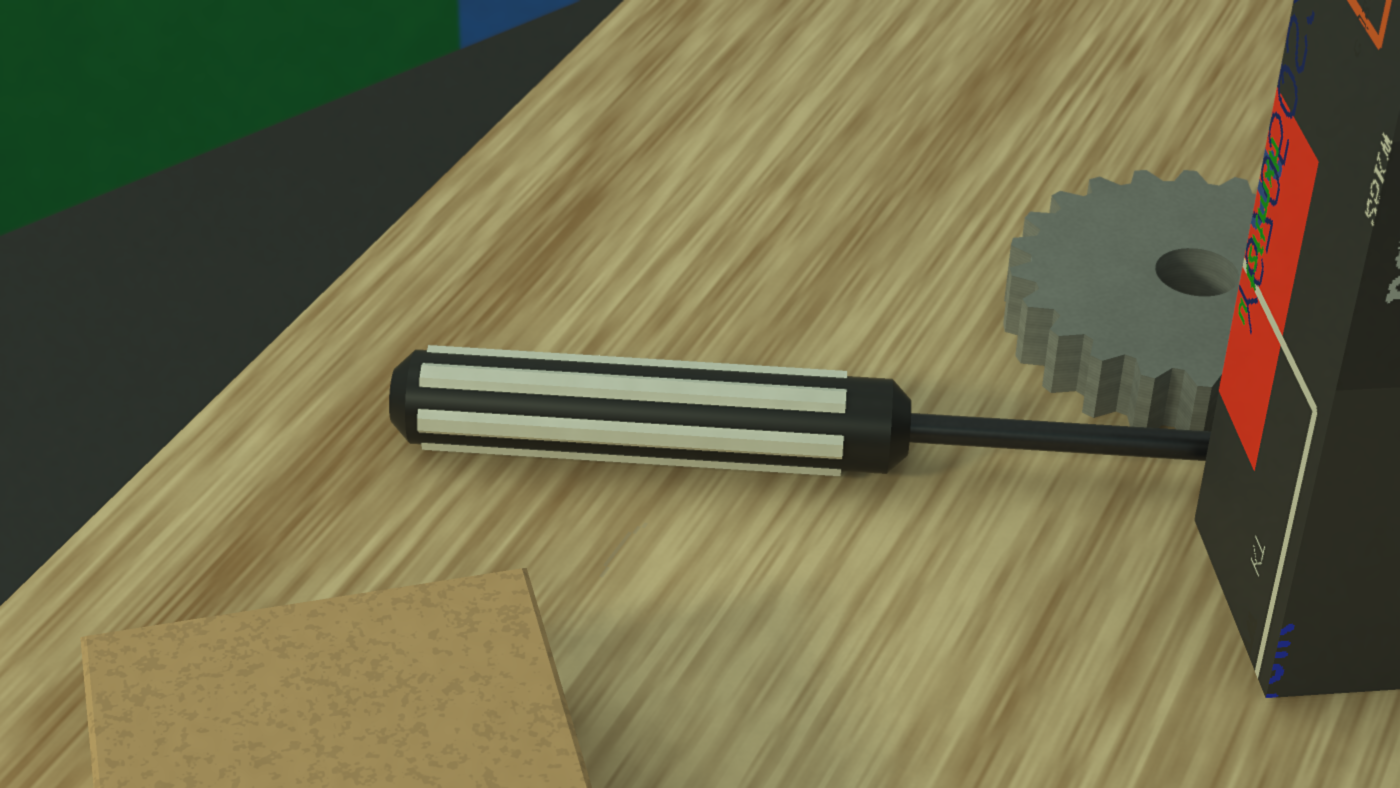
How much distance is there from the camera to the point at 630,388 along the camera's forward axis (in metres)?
0.37

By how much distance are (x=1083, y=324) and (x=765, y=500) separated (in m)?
0.06

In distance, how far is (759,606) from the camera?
1.175 ft

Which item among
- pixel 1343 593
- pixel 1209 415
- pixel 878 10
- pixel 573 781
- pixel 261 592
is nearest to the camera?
pixel 573 781

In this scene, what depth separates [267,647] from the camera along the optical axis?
316mm

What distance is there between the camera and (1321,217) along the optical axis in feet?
1.03

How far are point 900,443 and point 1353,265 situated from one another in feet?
0.29

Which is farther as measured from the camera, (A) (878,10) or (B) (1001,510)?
(A) (878,10)

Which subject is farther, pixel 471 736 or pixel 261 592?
pixel 261 592

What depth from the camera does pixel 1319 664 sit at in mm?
341

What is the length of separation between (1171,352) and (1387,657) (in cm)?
6.6

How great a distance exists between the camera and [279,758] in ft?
0.99

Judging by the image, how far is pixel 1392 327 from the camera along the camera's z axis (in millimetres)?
306

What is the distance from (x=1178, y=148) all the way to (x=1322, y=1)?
0.15m

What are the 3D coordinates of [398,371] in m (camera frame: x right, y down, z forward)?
(-0.046, -0.003, 0.378)

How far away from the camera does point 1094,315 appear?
39.6cm

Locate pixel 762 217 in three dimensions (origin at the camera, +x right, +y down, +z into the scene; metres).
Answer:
(0.011, -0.031, 0.436)

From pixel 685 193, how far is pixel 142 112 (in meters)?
1.14

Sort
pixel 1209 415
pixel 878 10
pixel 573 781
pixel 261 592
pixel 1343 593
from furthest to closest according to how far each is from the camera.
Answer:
1. pixel 878 10
2. pixel 1209 415
3. pixel 261 592
4. pixel 1343 593
5. pixel 573 781

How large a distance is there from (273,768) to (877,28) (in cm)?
23.8

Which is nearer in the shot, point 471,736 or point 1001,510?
point 471,736

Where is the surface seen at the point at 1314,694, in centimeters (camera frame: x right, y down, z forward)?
(8.5, 4.2, 34.5)

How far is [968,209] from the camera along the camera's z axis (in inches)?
17.30
